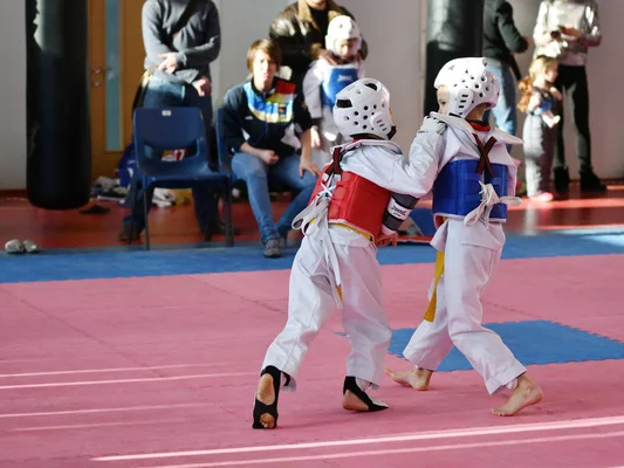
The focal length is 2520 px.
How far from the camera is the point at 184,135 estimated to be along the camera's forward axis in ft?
61.0

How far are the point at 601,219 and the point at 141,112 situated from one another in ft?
16.1

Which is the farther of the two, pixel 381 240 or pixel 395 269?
pixel 395 269

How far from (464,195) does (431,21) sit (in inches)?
446

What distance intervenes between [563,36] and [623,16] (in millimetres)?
2926

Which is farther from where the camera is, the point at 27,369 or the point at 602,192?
the point at 602,192

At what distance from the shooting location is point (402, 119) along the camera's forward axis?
25.9 meters

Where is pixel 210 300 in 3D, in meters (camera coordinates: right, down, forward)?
(-0.57, 0.37, 14.19)

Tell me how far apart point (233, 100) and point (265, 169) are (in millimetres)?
553

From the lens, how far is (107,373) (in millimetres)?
10747

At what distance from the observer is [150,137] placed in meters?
18.4

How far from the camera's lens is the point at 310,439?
28.7ft

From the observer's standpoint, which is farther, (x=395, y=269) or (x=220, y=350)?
(x=395, y=269)

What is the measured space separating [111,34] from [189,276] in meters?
9.48

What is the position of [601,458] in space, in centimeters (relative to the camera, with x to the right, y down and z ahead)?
(96, 74, 835)

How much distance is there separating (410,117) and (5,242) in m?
8.79

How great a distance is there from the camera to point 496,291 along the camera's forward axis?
1494 centimetres

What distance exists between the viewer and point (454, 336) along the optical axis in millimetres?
9604

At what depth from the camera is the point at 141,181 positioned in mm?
17840

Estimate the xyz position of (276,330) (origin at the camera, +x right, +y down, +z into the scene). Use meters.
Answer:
(-0.18, 0.49, 12.64)

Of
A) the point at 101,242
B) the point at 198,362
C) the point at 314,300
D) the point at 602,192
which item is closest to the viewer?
the point at 314,300

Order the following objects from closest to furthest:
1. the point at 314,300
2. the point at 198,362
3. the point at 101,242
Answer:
the point at 314,300 → the point at 198,362 → the point at 101,242

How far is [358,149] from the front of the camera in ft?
31.5
